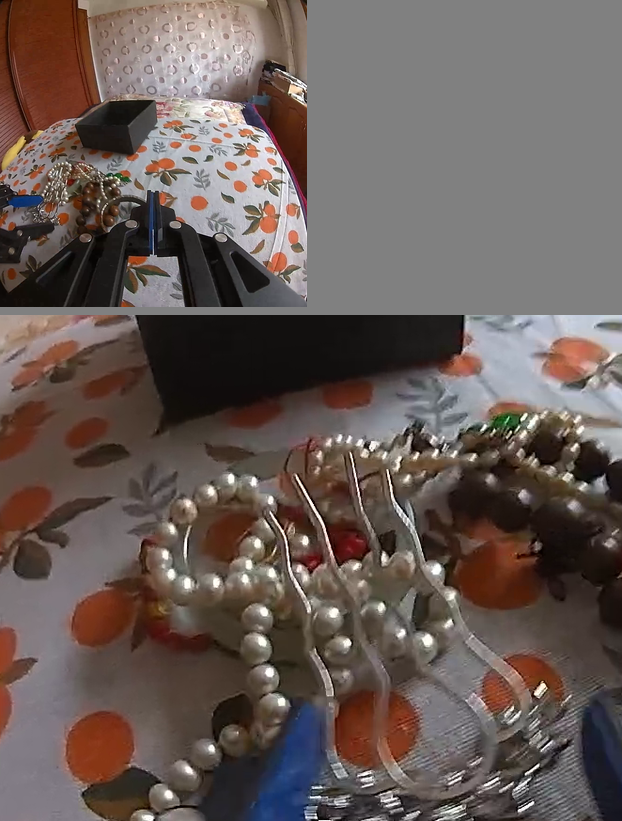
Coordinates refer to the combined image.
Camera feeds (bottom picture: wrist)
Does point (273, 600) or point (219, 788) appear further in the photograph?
point (273, 600)

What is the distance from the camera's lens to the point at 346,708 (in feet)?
0.462

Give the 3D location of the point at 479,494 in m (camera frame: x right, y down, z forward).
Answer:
(0.050, -0.022, 0.165)

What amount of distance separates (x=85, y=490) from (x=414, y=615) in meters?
0.139

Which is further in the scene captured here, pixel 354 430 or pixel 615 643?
pixel 354 430

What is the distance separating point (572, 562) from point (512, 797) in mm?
73

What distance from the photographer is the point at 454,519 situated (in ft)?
0.576

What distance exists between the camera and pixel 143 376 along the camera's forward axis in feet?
0.865

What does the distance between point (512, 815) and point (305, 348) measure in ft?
0.589

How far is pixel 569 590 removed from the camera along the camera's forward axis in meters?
0.152

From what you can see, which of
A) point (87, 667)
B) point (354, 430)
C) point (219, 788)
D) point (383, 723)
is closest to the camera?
point (219, 788)

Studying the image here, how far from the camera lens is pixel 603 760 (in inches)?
3.45

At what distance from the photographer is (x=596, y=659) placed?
0.137 metres

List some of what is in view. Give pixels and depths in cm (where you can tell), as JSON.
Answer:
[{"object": "pearl necklace", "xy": [229, 573]}, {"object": "silver hair comb", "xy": [380, 809], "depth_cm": 11.7}]

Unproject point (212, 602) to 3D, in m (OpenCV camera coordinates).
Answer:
(-0.026, 0.009, 0.148)

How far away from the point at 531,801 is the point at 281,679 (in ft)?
0.218

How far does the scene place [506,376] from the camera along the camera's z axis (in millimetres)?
223

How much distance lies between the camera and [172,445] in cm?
22.2
